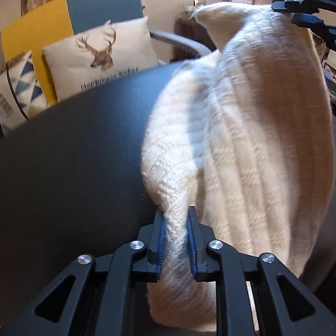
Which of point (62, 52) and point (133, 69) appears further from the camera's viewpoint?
point (133, 69)

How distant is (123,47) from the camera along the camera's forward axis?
0.610 m

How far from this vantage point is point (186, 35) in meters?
1.024

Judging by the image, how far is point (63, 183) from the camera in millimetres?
217

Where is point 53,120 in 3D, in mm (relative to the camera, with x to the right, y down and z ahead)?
(-250, -103, 301)

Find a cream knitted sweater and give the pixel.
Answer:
(260, 122)

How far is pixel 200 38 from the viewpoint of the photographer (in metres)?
0.962

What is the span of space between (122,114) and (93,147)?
0.085 metres

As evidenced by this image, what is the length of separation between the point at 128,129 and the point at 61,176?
131 millimetres

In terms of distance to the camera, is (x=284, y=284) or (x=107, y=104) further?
(x=107, y=104)

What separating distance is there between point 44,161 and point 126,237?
0.198 m

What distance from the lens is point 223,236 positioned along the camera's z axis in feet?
0.356

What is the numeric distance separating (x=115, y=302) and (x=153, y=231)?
5.2cm

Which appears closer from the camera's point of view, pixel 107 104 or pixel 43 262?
pixel 43 262

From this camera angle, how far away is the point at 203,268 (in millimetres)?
70

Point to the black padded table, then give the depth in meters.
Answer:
[65, 163], 0.235 meters

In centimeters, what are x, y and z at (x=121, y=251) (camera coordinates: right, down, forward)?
(-2.4, 4.2, 7.7)

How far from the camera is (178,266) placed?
9.8 cm

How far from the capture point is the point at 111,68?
630 mm
